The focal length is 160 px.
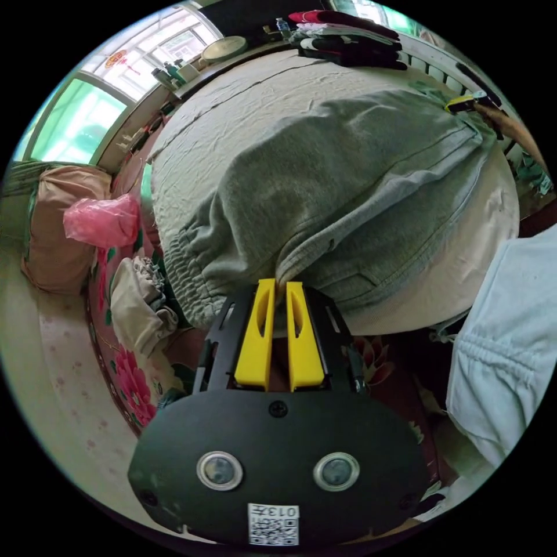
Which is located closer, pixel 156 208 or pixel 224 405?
pixel 224 405

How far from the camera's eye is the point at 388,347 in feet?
0.82

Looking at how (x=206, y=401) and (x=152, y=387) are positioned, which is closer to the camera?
(x=206, y=401)

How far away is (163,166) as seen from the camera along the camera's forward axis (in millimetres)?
335

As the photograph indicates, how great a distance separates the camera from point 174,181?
305 mm

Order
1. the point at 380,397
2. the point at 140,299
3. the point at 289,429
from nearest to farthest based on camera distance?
the point at 289,429 → the point at 380,397 → the point at 140,299

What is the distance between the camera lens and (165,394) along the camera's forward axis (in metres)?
0.38

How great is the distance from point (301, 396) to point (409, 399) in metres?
0.36

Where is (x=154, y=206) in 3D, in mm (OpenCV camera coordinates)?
(-336, -203, 322)

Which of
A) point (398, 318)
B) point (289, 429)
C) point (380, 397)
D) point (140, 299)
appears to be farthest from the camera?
point (140, 299)

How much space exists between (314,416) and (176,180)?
47.7cm

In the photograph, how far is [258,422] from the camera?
42 mm

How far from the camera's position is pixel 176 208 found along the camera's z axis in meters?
0.29

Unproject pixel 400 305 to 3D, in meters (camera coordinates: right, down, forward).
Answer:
(0.153, 0.029, 0.179)

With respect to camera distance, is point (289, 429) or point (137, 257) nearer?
point (289, 429)

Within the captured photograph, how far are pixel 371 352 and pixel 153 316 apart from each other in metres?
0.47

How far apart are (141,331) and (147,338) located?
2.3cm

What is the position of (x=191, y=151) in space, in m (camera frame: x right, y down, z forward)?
(-0.235, -0.340, 0.301)

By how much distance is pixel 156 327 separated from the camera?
0.31 metres

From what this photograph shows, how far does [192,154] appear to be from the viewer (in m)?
0.30

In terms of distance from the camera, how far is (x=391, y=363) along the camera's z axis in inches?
9.58

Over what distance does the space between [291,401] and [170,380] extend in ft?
1.98

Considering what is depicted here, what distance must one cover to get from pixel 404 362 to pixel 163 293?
60.6cm
